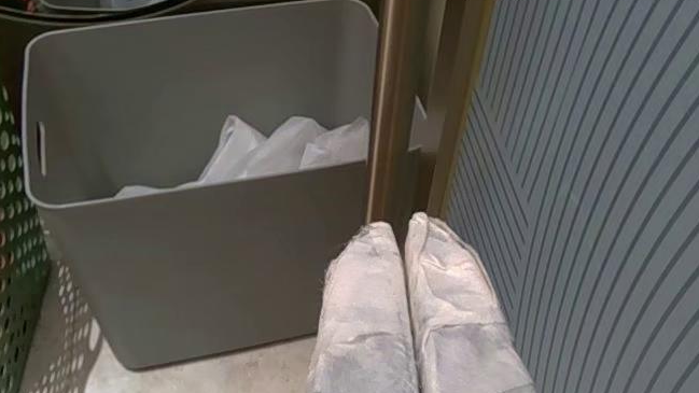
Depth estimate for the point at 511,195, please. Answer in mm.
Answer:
420 mm
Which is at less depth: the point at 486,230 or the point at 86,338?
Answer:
the point at 486,230
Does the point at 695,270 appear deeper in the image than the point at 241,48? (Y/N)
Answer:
N
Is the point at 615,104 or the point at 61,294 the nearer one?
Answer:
the point at 615,104
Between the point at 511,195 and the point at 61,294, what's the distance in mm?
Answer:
651 mm
